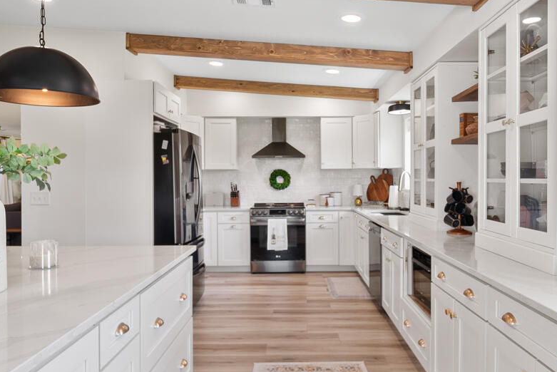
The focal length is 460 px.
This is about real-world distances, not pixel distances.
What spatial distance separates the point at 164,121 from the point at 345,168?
304cm

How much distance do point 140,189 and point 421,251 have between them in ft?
7.79

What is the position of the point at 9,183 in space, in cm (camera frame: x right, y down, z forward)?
(-585, -8, 1059)

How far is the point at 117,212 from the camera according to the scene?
402 centimetres

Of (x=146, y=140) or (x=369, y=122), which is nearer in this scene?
(x=146, y=140)

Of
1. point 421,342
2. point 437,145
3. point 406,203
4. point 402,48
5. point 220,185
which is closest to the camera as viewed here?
point 421,342

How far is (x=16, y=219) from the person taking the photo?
6.03 m

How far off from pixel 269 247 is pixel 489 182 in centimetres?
379

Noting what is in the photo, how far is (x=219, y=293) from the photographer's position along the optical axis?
510cm

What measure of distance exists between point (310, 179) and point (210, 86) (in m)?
1.97

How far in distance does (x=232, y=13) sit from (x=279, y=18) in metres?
0.36

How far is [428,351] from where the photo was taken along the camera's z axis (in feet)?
8.90

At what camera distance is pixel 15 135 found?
371 inches

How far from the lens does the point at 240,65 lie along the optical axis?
16.9 feet

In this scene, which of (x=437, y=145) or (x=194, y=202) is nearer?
(x=437, y=145)

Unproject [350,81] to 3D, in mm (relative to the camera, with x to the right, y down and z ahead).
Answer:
(937, -1328, 5738)

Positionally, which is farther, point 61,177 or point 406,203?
point 406,203

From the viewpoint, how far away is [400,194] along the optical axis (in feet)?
18.9

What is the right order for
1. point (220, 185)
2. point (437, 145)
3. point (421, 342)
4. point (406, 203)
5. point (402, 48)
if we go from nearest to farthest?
point (421, 342) → point (437, 145) → point (402, 48) → point (406, 203) → point (220, 185)

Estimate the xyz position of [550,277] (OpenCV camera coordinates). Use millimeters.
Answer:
(1136, 376, 1850)

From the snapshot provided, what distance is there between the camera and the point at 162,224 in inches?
159

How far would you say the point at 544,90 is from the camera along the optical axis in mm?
1968

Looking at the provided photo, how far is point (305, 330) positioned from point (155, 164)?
188 centimetres
